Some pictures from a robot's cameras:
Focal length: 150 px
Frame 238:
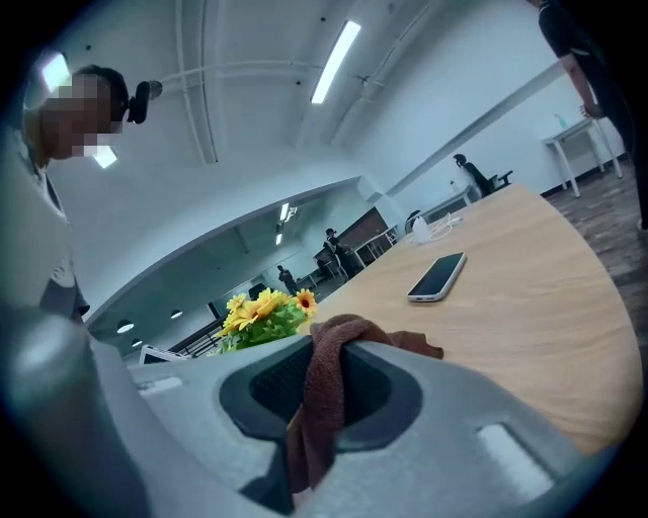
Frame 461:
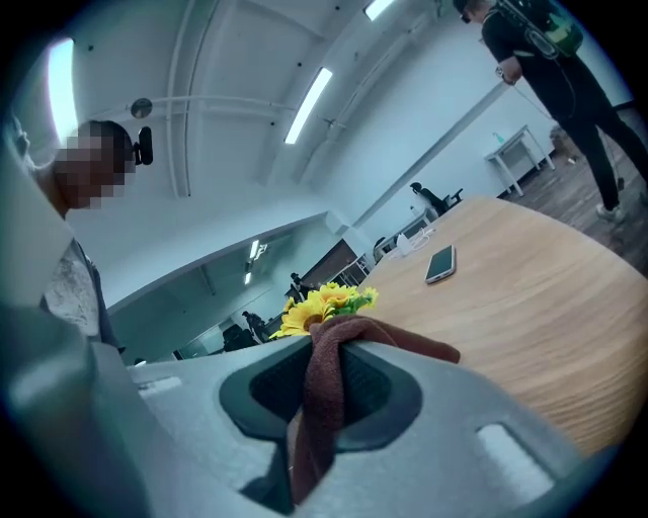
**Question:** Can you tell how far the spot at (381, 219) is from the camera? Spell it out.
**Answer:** Eleven feet.

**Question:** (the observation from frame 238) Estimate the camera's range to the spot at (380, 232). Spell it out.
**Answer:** Thirteen feet.

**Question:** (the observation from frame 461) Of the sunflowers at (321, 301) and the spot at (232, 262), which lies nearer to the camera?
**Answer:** The sunflowers at (321, 301).

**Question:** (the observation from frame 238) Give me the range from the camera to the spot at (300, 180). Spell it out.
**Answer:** Eight feet.

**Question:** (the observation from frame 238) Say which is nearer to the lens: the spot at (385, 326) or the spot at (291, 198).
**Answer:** The spot at (385, 326).

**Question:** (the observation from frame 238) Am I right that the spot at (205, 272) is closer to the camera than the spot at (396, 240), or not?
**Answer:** No.

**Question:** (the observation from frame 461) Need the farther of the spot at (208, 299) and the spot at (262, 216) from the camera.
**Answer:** The spot at (208, 299).

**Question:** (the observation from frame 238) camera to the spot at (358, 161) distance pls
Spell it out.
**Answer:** Ten feet.

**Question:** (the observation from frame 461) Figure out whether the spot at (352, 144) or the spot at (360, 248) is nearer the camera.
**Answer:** The spot at (352, 144).

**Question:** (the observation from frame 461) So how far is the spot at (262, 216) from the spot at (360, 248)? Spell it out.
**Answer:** Eight feet.

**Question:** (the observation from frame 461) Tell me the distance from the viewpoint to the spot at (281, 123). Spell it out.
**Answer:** Seven feet.

